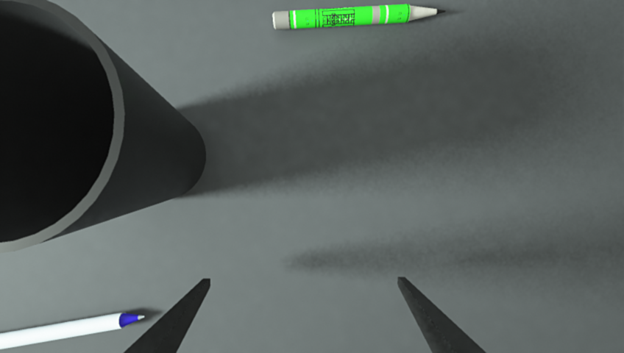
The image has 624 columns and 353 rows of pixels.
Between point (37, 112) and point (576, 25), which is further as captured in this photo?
point (576, 25)

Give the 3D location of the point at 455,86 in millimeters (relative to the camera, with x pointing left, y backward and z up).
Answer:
(-90, -189, 57)

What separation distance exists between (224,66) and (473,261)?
198 millimetres

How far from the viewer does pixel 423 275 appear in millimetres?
184

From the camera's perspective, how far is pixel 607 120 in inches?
7.38

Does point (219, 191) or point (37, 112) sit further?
point (219, 191)

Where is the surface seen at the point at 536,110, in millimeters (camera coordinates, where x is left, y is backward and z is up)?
(-141, -188, 41)

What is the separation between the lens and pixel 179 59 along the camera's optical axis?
0.190m

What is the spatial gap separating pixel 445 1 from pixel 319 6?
0.080m

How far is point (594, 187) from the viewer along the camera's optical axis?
18.6cm

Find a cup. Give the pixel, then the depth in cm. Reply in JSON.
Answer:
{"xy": [78, 130], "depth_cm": 15.4}

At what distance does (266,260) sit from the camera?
185 millimetres

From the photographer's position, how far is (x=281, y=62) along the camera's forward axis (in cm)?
19.0

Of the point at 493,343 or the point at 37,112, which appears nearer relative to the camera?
the point at 37,112

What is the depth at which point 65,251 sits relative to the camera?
0.186m

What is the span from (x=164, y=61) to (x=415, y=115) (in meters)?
0.163

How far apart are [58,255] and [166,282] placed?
0.070m

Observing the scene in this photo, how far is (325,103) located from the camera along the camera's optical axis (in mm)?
189

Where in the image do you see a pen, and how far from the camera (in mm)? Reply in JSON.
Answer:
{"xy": [67, 329], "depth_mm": 175}
